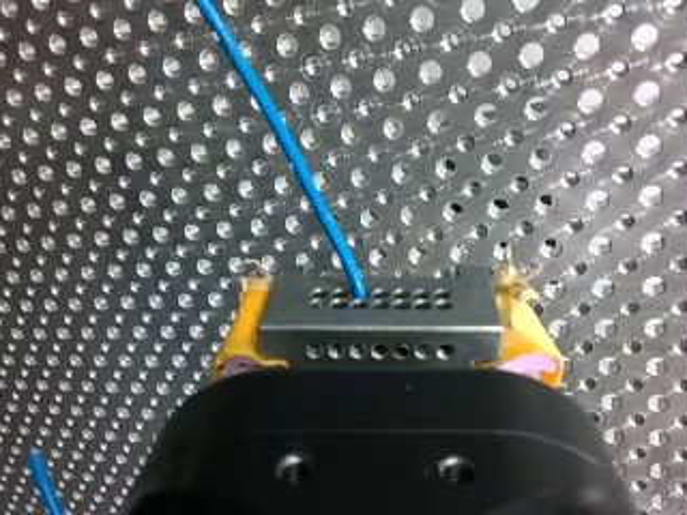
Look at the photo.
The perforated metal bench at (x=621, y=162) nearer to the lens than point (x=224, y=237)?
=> yep
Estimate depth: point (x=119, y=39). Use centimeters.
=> approx. 30.1 cm
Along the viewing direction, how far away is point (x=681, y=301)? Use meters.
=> approx. 0.262 m
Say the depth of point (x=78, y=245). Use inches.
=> approx. 14.7 in
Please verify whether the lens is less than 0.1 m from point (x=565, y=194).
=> nope
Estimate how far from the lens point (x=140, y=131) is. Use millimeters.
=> approx. 320 mm
